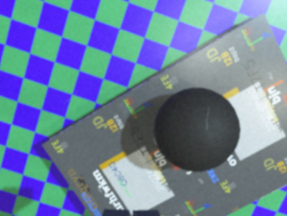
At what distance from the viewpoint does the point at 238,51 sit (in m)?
0.232

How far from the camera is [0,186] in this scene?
265 mm

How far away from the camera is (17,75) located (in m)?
0.249

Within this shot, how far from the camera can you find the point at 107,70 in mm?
251

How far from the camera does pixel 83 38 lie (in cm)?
24.6

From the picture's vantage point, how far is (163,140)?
7.70 inches

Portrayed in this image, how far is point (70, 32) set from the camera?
9.64 inches

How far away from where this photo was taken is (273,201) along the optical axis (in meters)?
0.279

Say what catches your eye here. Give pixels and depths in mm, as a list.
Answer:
- ball (197, 129): 183 mm
- book (186, 201): 252 mm
